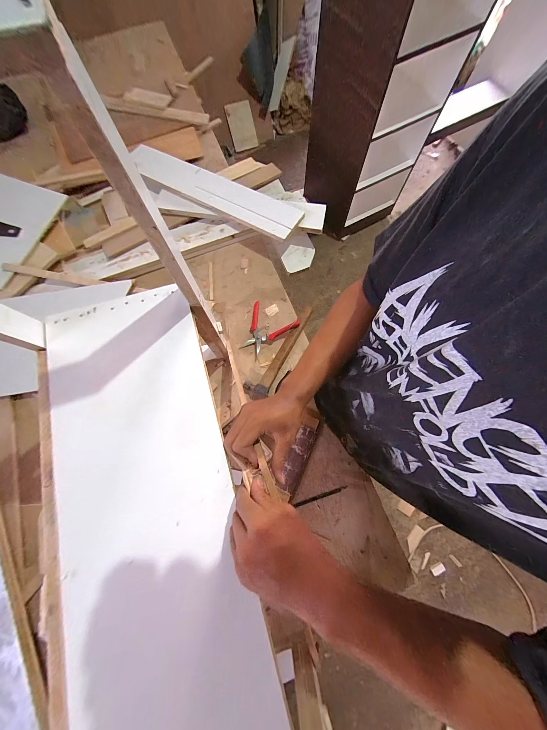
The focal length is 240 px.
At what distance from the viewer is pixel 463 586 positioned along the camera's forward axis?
1.044 m

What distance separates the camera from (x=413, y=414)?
28.8cm

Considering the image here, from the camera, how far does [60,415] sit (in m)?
0.350

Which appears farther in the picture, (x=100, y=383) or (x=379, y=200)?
(x=379, y=200)

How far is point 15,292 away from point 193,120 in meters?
0.840

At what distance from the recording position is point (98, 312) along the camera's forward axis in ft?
1.328

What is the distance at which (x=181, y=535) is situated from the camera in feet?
1.049

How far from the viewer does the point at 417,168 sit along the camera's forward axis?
1.551 metres

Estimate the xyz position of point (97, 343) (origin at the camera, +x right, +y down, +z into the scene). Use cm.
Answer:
(-28.7, -3.5, 39.1)

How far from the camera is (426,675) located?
7.99 inches

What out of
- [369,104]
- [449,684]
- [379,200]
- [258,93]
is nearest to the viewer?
[449,684]

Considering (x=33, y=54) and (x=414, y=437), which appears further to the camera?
(x=414, y=437)

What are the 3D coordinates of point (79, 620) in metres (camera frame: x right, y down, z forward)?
(-0.237, 0.312, 0.293)

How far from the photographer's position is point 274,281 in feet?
2.489

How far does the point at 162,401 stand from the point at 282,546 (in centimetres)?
25.3

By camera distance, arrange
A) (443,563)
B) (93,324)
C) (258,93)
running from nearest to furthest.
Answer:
(93,324) < (443,563) < (258,93)

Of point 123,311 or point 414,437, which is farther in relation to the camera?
point 123,311

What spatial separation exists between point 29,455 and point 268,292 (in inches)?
30.58

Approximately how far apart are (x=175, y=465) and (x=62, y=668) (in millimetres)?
248

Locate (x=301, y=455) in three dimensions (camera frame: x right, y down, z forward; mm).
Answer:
(71, 232, 616)

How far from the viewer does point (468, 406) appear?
0.219m

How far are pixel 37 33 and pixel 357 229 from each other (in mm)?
1684

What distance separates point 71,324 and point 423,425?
54.1 cm
